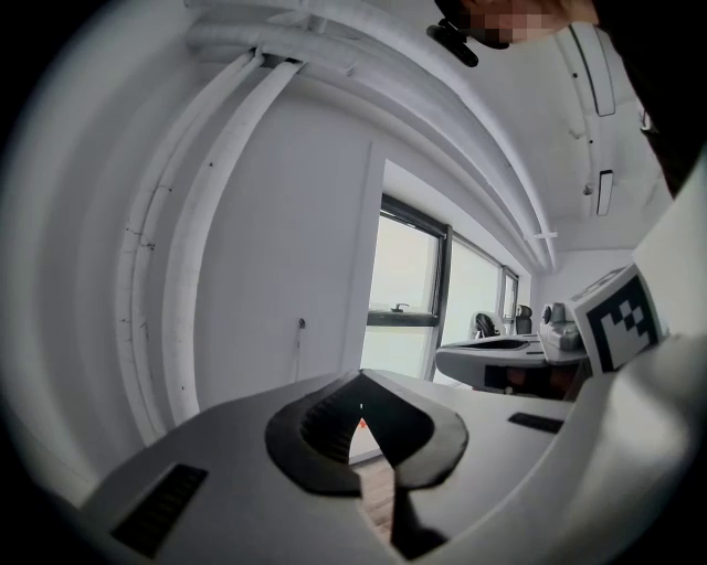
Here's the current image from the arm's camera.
Seen from the camera, the surface at (282, 209) lies at a depth of five hundred ninety-seven millimetres.
The camera is separated from the surface at (243, 244) by five hundred forty-one millimetres.
Behind the surface at (371, 191), at a greater camera distance, sits the surface at (401, 300), by five hundred thirty-eight millimetres.
